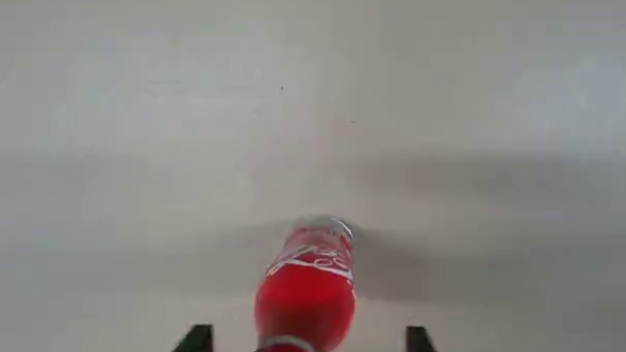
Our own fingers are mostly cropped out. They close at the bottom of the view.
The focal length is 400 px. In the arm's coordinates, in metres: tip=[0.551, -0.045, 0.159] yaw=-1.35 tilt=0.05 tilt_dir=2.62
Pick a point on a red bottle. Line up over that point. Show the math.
Red bottle: pixel (306, 299)
Spot straight below the gripper: (311, 337)
Offset right in the image ≈ -0.004 m
Offset up in the image ≈ 0.005 m
Image right, in the arm's axes = (cos(yaw), sin(yaw)) = (cos(-1.35), sin(-1.35)) = (0.219, -0.976)
Image up, in the arm's axes = (-sin(yaw), cos(yaw)) = (0.976, 0.219)
Move = offset right × image right + offset up × image up = -0.004 × (0.219, -0.976) + 0.005 × (0.976, 0.219) = (0.004, 0.005) m
Target = tip + move = (0.551, -0.045) + (0.004, 0.005) = (0.555, -0.040) m
Distance to move = √(0.004² + 0.005²) = 0.006 m
Lined up before the move (within 0.02 m)? 0.006 < 0.02, so yes
